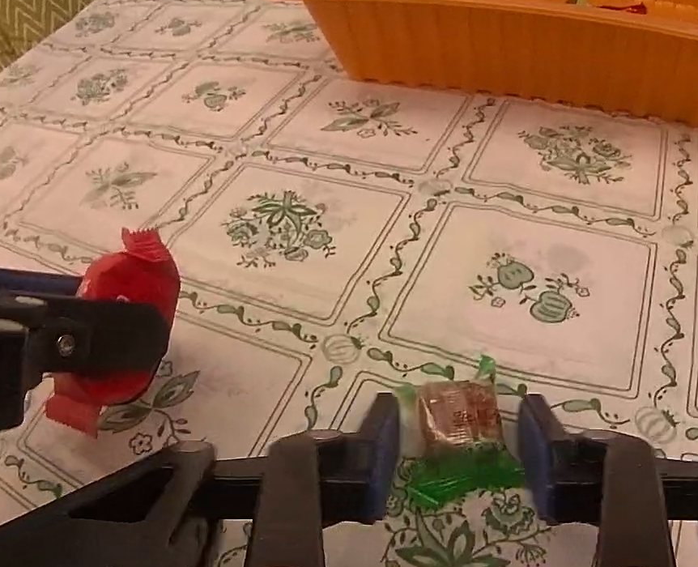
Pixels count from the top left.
<question>Find the depth of the spot at pixel (277, 31).
[a] 193 mm
[b] 380 mm</question>
<answer>b</answer>
<question>Find the depth of the orange tray at (542, 53).
[a] 252 mm
[b] 438 mm</question>
<answer>a</answer>
<question>Find the depth of the spot at pixel (657, 247).
[a] 141 mm
[b] 204 mm</question>
<answer>b</answer>
<question>Find the depth of the spot at pixel (274, 211).
[a] 249 mm
[b] 595 mm
[c] 385 mm
[d] 161 mm</question>
<answer>a</answer>
<question>Find the depth of the spot at pixel (658, 547).
[a] 126 mm
[b] 59 mm</question>
<answer>b</answer>
<question>Find the depth of the spot at pixel (670, 432).
[a] 85 mm
[b] 277 mm
[c] 154 mm
[d] 499 mm</question>
<answer>c</answer>
